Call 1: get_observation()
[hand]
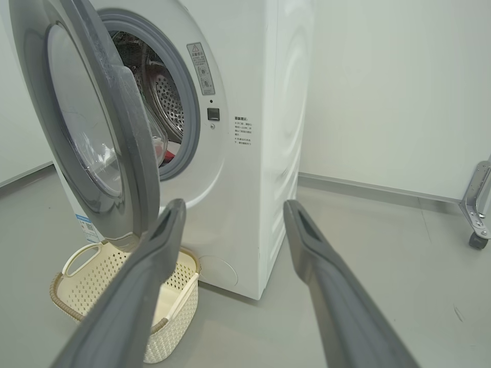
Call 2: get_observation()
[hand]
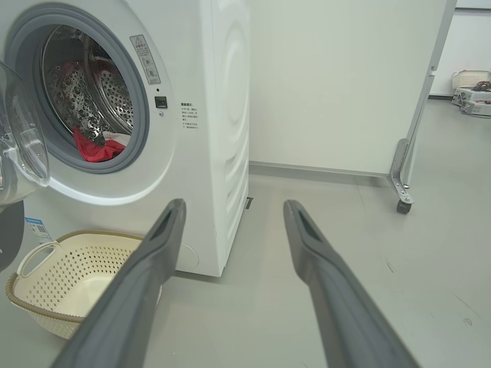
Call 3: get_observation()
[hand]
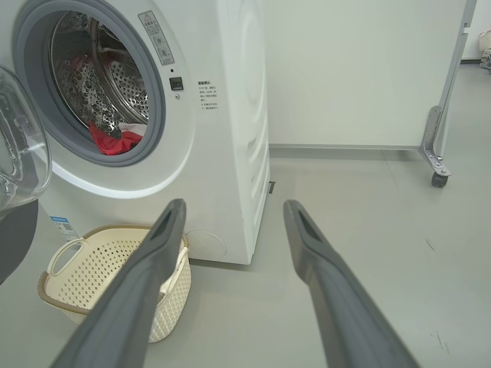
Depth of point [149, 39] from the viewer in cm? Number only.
41.0
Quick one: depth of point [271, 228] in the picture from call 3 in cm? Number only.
77.8
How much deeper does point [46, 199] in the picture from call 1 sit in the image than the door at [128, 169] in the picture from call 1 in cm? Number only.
78.4
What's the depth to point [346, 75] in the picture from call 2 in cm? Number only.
91.9
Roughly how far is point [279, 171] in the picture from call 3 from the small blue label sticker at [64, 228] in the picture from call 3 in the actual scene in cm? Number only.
79.7
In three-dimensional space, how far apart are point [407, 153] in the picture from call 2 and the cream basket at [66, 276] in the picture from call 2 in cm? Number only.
121.2
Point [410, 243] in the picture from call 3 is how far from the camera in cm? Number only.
69.1
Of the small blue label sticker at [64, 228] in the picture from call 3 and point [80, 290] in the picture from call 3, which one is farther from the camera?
small blue label sticker at [64, 228] in the picture from call 3
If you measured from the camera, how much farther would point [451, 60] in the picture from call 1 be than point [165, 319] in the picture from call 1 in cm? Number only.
34.0
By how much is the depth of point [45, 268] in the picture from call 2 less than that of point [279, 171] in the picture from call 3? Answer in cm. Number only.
55.3
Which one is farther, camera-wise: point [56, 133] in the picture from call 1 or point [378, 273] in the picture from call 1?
point [378, 273] in the picture from call 1
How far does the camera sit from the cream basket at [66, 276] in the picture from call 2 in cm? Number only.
58.0
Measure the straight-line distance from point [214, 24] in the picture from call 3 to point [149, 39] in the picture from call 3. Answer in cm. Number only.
11.6
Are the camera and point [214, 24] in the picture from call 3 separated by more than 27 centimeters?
yes
